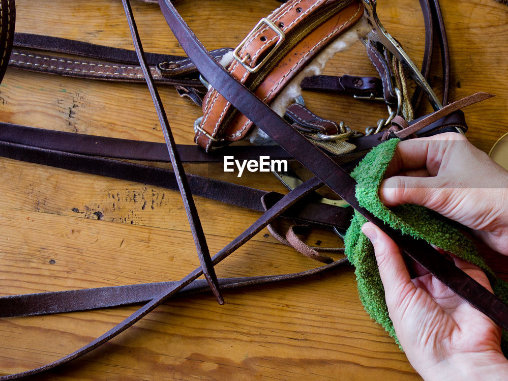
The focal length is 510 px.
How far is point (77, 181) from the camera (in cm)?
53.0
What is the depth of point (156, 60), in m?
0.561
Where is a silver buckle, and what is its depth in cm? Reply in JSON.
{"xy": [249, 36], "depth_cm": 45.5}
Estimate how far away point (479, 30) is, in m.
0.573
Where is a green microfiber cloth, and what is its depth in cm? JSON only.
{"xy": [414, 228], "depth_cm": 41.9}
